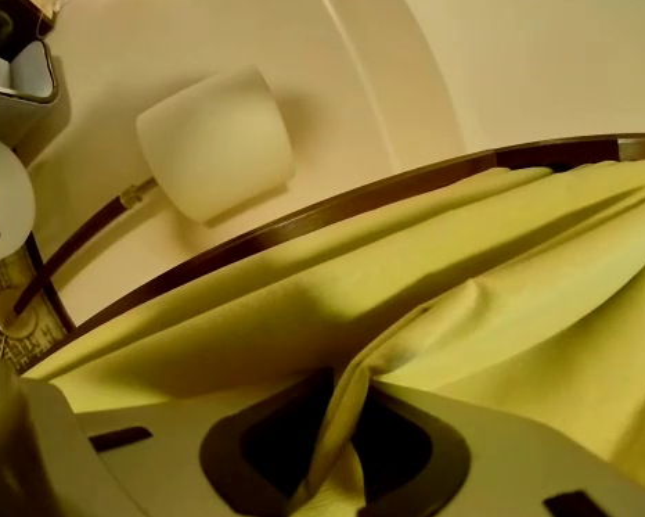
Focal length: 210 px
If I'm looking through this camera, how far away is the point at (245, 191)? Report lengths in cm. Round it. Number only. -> 66
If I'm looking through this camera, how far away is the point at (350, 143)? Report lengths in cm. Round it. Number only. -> 104
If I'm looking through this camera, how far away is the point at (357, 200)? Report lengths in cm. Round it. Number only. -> 43
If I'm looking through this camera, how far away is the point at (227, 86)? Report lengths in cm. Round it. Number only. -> 46
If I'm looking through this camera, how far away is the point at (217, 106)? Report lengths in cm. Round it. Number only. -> 47
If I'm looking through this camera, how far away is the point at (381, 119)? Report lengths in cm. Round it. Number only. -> 105
